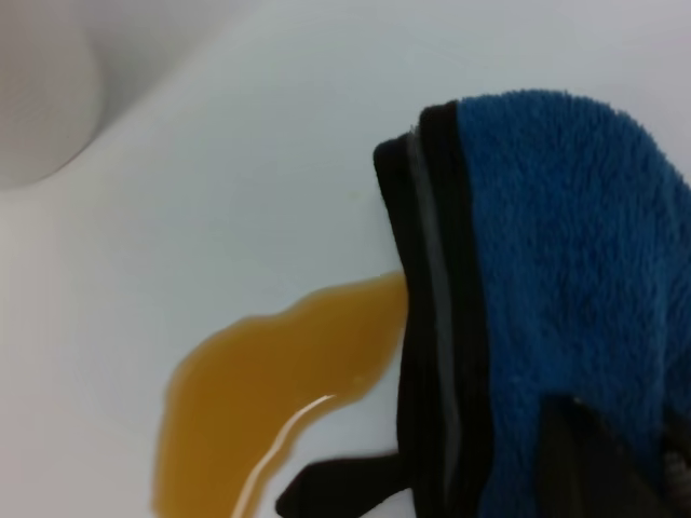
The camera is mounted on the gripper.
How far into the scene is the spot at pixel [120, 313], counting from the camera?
about 18.2 centimeters
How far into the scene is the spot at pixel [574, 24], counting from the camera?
about 19.9 centimeters
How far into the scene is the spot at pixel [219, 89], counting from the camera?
about 19.7 centimeters
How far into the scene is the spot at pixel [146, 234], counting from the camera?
about 18.7 centimeters
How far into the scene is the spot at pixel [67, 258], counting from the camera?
about 18.6 centimeters
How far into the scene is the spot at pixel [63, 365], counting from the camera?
about 18.0 centimeters
